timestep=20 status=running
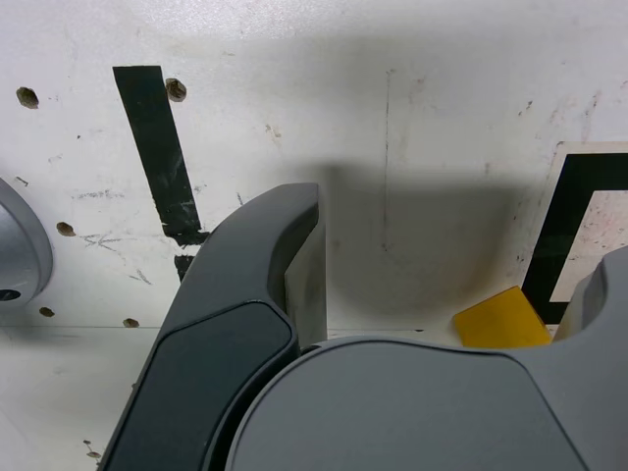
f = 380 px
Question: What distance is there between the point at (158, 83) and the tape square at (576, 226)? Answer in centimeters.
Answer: Straight line: 20.4 cm.

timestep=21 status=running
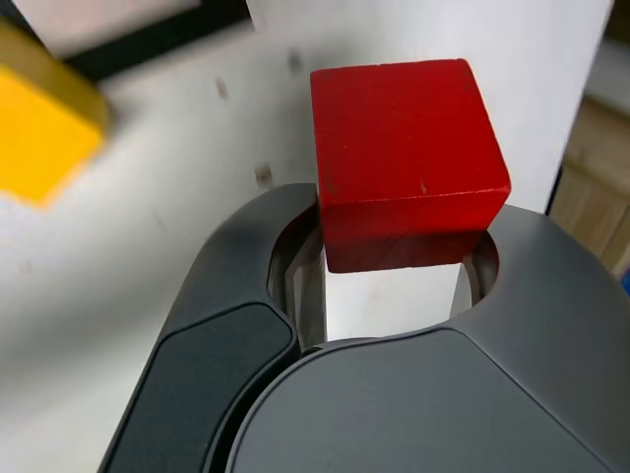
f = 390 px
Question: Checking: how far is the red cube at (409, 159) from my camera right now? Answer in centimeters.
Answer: Roughly 8.2 cm.

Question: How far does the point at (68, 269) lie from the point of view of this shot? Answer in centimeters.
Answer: Somewhere near 21.3 cm.

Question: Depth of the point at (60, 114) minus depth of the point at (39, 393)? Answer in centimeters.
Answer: About -13.6 cm.

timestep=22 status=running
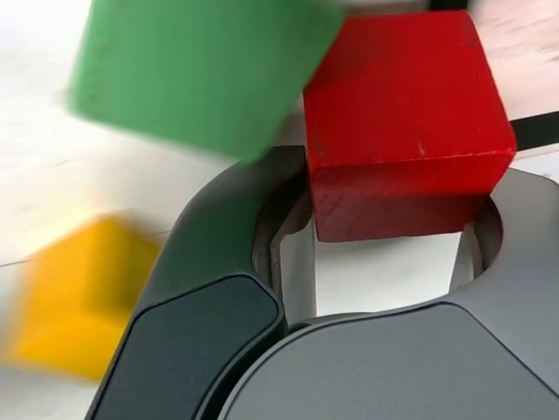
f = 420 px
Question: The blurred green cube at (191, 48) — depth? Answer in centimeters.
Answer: Around 7.6 cm.

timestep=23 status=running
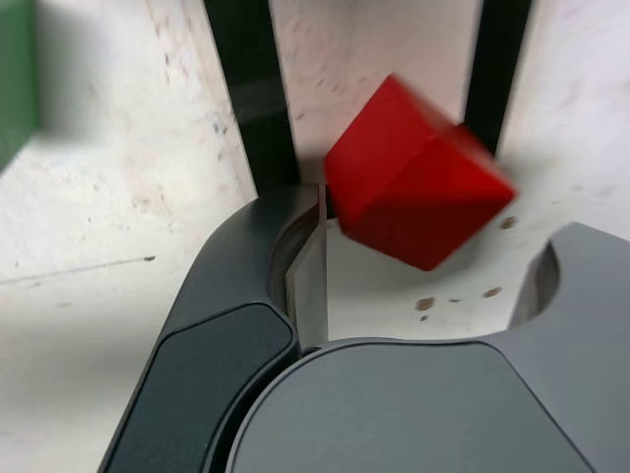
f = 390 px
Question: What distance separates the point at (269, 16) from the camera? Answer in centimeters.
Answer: Depth: 10.8 cm.

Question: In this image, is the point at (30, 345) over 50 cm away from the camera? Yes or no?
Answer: No

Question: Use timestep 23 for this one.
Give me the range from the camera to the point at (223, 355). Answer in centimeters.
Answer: Estimated at 6.7 cm.

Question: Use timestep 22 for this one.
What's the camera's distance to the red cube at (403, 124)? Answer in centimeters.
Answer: Roughly 8.1 cm from the viewpoint.

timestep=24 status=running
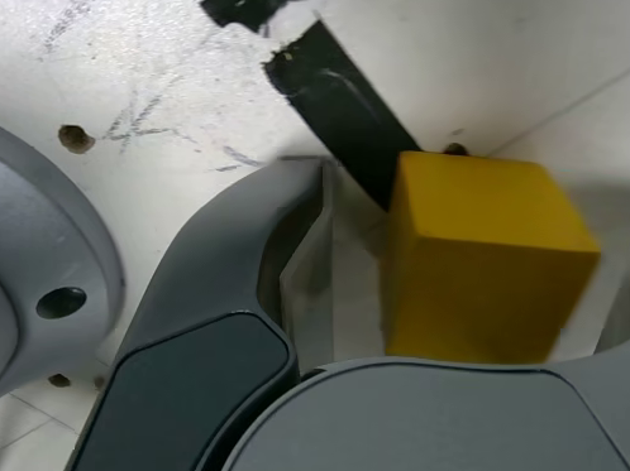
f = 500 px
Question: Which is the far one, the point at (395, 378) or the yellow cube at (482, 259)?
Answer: The yellow cube at (482, 259) is the more distant one.

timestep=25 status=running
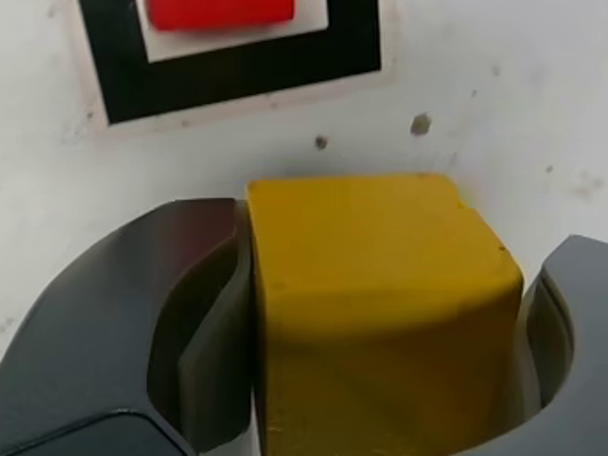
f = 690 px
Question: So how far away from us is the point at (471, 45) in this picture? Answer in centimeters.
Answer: The point at (471, 45) sits about 26.3 cm away.

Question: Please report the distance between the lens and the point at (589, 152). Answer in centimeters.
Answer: 29.4 cm from the camera.

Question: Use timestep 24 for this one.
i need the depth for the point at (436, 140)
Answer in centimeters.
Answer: It's 13.2 cm away.

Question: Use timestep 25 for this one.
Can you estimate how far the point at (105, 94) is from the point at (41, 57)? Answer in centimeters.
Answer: I'd say 2.3 cm.

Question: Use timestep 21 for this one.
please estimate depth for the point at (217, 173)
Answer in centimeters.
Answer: Somewhere near 21.5 cm.

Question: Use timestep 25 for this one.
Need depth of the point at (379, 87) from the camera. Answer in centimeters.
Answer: Around 25.9 cm.

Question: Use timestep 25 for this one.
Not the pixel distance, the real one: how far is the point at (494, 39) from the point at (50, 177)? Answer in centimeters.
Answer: ~16.7 cm

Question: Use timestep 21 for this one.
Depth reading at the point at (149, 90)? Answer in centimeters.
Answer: I'd estimate 17.4 cm.

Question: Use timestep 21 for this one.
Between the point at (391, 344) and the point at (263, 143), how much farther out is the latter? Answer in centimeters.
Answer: Approximately 15.1 cm.

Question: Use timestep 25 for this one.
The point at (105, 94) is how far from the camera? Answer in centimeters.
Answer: I'd estimate 23.3 cm.

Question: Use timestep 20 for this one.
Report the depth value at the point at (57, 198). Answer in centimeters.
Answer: Roughly 19.2 cm.

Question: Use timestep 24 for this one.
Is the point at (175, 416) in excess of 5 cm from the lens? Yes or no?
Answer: Yes

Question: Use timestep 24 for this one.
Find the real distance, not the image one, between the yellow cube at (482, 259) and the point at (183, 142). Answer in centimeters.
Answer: Just about 8.6 cm.

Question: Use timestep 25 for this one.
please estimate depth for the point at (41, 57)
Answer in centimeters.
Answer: Looks like 22.3 cm.

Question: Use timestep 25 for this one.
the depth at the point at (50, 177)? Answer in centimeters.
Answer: Close to 23.9 cm.

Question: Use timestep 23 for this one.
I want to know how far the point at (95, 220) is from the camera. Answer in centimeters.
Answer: The depth is 14.9 cm.

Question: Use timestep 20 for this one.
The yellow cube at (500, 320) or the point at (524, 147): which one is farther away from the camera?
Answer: The yellow cube at (500, 320) is farther.

